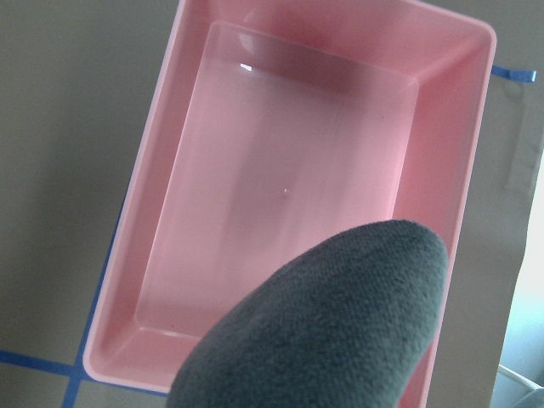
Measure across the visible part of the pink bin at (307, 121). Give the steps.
Physical size ~ 24.6 cm
Edge pixels: (135, 166), (459, 231)
Size in the image = sqrt((459 - 135)**2 + (231 - 166)**2) = 330 px
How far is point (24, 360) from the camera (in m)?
0.351
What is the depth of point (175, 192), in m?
0.373
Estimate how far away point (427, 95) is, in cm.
39.5
